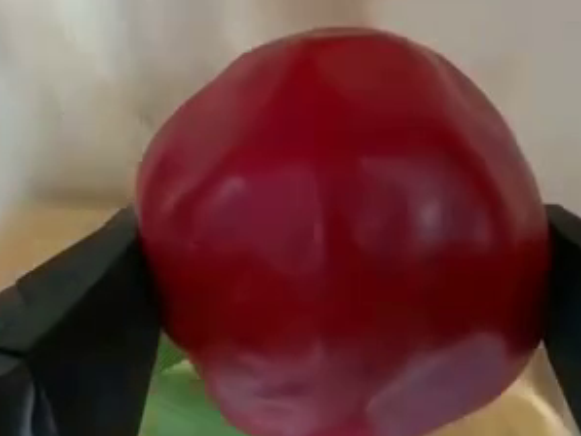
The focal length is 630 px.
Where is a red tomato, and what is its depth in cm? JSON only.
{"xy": [342, 207], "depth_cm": 7.9}
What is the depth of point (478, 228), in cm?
8.3
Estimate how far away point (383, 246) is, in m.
0.08
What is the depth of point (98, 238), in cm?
9.2
